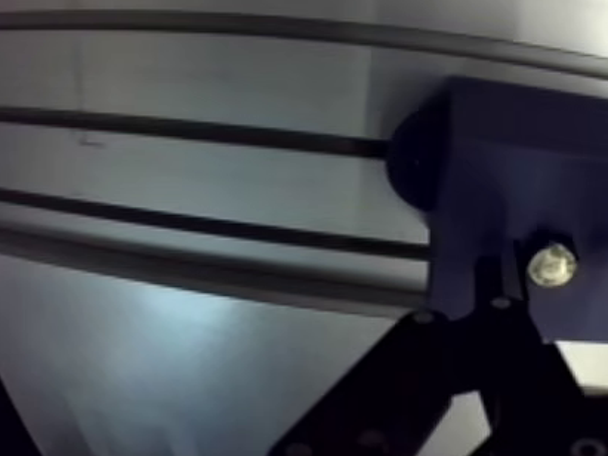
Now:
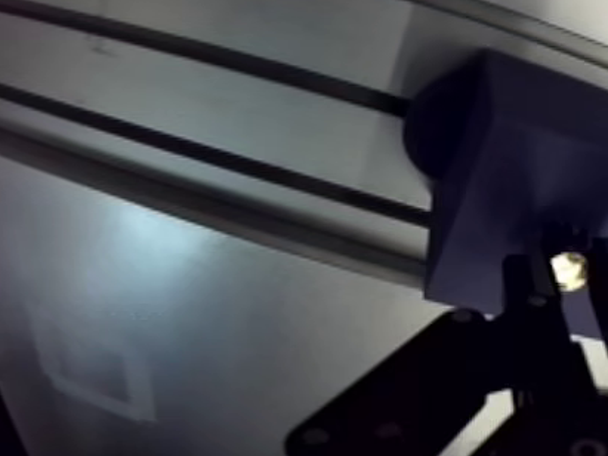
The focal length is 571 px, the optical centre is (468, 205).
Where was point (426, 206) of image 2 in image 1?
[424, 240]
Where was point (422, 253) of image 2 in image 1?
[423, 285]
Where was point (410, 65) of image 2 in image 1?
[383, 107]
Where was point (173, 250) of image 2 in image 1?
[192, 322]
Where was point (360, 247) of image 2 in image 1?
[370, 290]
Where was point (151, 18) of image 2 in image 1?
[128, 105]
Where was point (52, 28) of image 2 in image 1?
[38, 130]
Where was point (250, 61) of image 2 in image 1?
[230, 130]
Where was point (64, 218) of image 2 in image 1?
[84, 307]
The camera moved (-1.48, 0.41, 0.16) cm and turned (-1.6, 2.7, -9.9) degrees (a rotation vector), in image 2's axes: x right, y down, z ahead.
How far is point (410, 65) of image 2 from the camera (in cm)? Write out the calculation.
Match in image 1: (383, 107)
Lens distortion: small
Without the rotation = (383, 107) rotated by (1.6, -2.7, 9.9) degrees = (375, 74)
Shift in x = 375 - 410 = -35 px
Pixels from centre = 375 - 468 = -93 px
Depth = (focal length * move right - pixels from centre * move ahead) / shift = (571 * (-1.48) - (-93) * 0.16) / (-35) = (-845.08 - (-14.88)) / (-35) = -830.2 / (-35) = 23.7 cm
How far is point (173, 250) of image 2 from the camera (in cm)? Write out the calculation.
Match in image 1: (192, 322)
Lens distortion: too large to triangulate
Depth ≈ 26.4 cm
